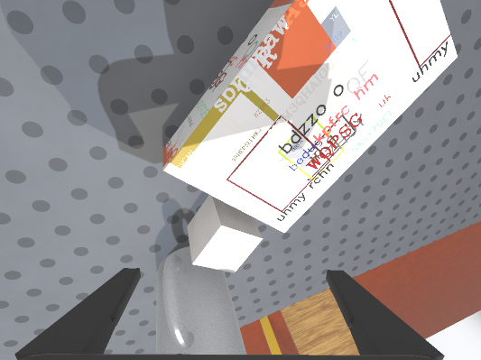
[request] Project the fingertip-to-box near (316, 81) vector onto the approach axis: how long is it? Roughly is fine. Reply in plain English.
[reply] Around 6 centimeters forward.
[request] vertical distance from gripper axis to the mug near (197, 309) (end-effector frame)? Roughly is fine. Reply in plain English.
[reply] 7 centimeters down in the wrist view.
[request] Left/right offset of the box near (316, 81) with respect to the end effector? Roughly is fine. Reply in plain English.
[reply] That's 6 centimeters to the right.
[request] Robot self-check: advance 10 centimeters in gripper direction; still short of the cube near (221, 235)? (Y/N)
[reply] N
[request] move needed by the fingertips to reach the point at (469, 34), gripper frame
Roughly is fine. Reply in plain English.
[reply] 22 centimeters to the right, 14 centimeters up and 14 centimeters forward, relative to the hand.
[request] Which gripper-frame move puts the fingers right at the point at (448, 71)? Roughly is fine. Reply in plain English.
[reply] It's 22 centimeters to the right, 11 centimeters up and 15 centimeters forward.
